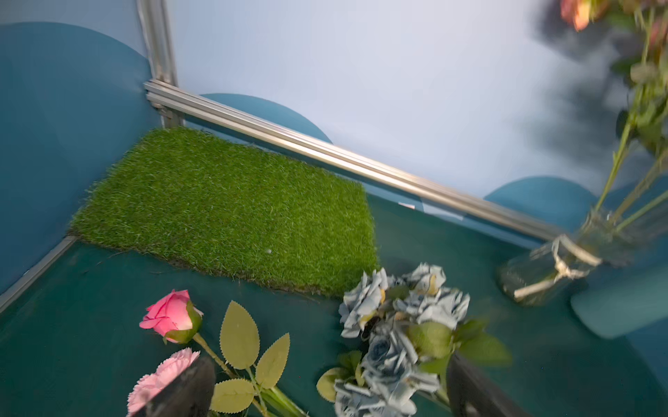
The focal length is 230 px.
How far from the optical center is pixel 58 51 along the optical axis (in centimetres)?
32.0

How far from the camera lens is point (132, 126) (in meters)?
0.444

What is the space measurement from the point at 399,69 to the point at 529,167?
1.235 feet

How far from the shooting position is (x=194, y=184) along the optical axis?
41.9 centimetres

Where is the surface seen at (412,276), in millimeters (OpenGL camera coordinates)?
(133, -79, -376)

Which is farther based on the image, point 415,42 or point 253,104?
point 253,104

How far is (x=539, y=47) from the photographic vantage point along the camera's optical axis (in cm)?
39.1

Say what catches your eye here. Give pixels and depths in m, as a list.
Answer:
- pale pink carnation (159, 379): 0.218 m

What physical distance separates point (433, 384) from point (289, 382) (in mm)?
171

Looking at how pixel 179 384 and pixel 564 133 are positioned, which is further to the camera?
pixel 564 133

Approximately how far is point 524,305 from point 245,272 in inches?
22.58

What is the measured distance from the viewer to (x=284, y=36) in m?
0.417

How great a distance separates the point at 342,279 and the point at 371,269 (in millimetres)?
62

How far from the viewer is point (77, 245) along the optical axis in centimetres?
30.9

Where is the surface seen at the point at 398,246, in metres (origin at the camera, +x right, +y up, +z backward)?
(0.144, -0.047, -0.496)

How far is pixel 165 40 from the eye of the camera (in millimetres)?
431

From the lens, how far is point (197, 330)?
0.268m

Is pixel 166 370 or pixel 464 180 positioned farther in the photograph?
pixel 464 180
